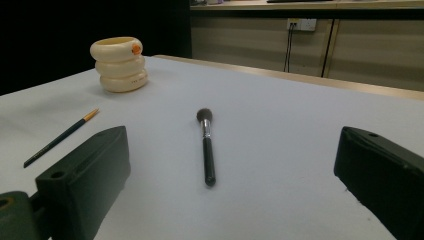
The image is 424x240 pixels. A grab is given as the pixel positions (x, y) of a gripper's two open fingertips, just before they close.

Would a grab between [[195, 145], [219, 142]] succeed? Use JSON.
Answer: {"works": true}

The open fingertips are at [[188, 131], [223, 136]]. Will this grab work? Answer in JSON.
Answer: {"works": true}

